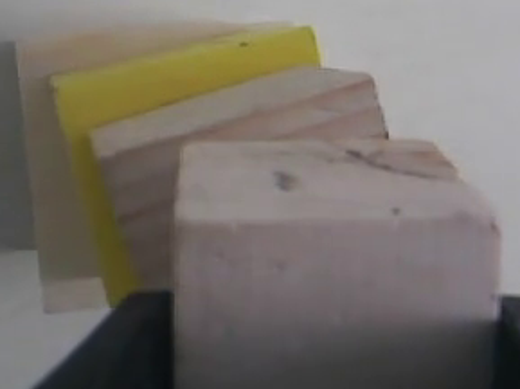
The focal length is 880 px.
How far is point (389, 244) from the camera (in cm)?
10.8
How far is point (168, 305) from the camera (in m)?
0.11
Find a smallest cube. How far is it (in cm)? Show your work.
Position in the image: (337, 263)
Edges: (175, 327), (493, 327)
Span in pixels = 493 − 175 = 318 px
Physical span ≈ 3.9 cm
Distance = focal length × physical span / span in pixels = 880 × 3.9 / 318 = 10.8 cm
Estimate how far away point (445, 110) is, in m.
0.37
